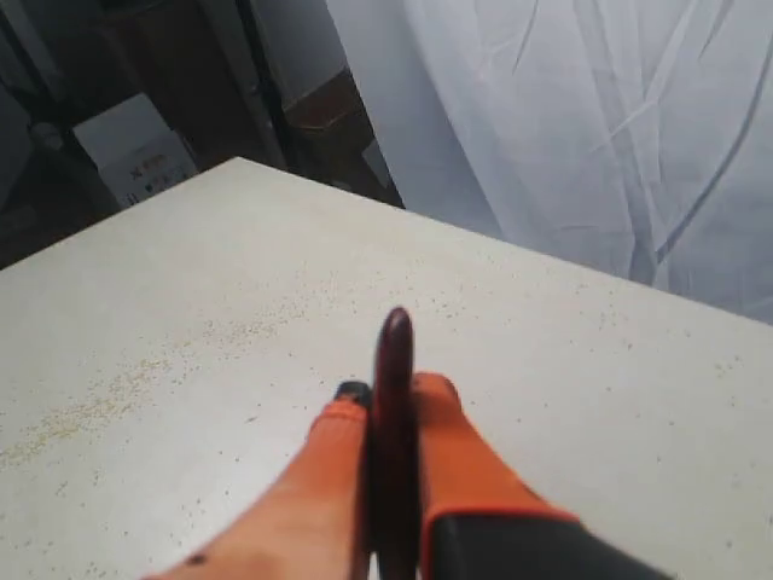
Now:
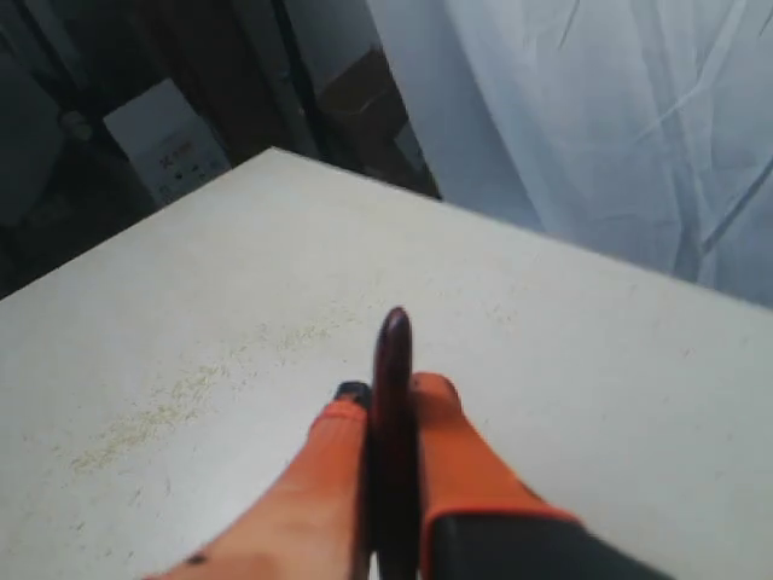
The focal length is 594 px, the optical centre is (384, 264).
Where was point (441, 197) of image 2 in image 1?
[404, 207]
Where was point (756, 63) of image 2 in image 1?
[699, 78]
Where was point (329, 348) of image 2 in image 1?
[275, 344]
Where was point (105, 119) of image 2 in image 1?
[75, 129]
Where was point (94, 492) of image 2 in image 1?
[19, 483]
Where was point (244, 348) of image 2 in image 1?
[190, 344]
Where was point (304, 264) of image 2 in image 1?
[259, 265]
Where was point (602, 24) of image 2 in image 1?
[556, 40]
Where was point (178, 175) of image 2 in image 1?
[147, 188]
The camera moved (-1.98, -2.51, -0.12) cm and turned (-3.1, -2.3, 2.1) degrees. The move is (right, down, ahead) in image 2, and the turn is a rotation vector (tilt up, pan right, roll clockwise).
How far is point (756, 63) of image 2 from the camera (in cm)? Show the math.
Match in image 1: (699, 78)
Lens distortion: small
With the camera's turn undone = (699, 78) rotated by (3.1, 2.3, -2.1) degrees = (729, 25)
Parallax in y = 25 - 63 = -38 px
Pixels from centre = 25 - 264 = -239 px
Depth = (focal length * move down - pixels from centre * move ahead) / parallax = (594 * (-2.51) - (-239) * (-0.12)) / (-38) = (-1490.94 - 28.68) / (-38) = -1519.62 / (-38) = 40.0 cm
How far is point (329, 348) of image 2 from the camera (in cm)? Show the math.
Match in image 1: (275, 344)
Lens distortion: small
With the camera's turn undone = (275, 344) rotated by (3.1, 2.3, -2.1) degrees = (302, 315)
Parallax in y = 315 - 348 = -33 px
Pixels from centre = 315 - 264 = 51 px
Depth = (focal length * move down - pixels from centre * move ahead) / parallax = (594 * (-2.51) - 51 * (-0.12)) / (-33) = (-1490.94 - (-6.12)) / (-33) = -1484.82 / (-33) = 45.0 cm
